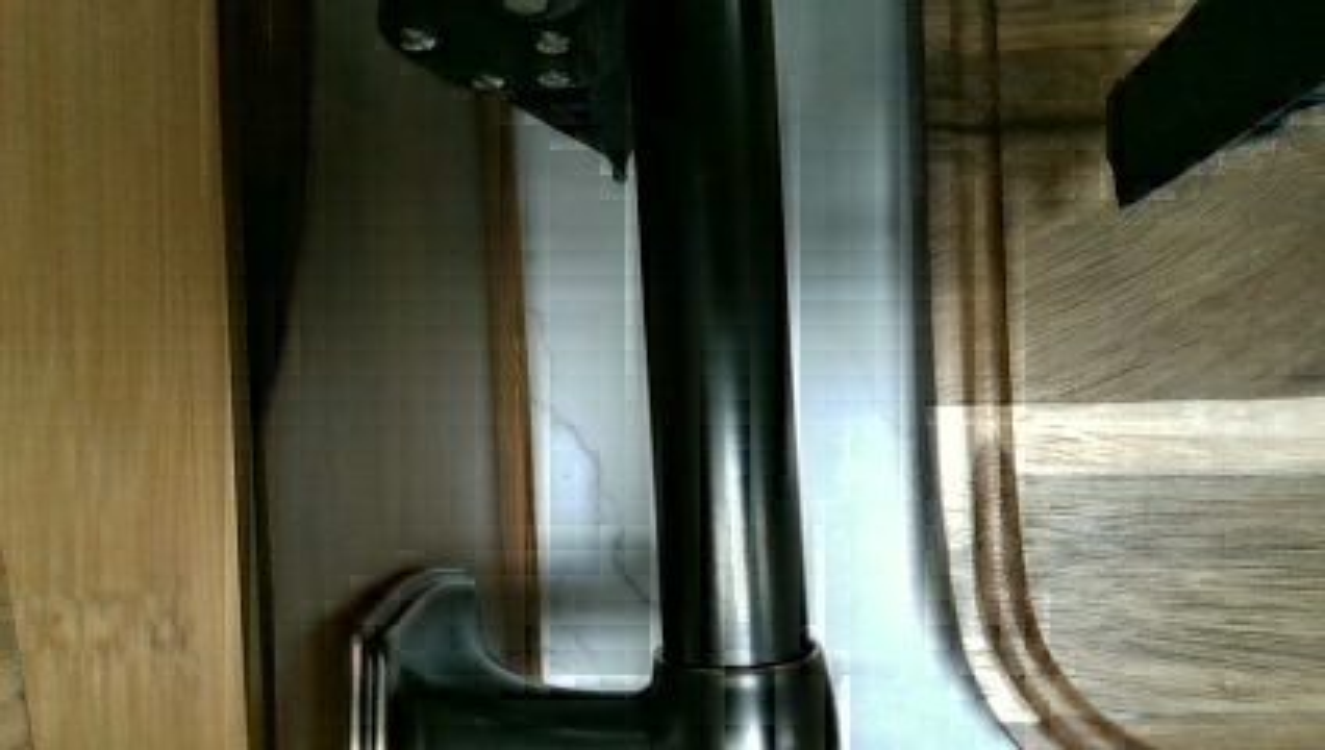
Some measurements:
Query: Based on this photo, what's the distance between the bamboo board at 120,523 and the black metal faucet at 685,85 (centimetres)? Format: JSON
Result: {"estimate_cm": 8.5}
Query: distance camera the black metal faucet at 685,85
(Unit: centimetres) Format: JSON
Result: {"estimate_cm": 13.1}
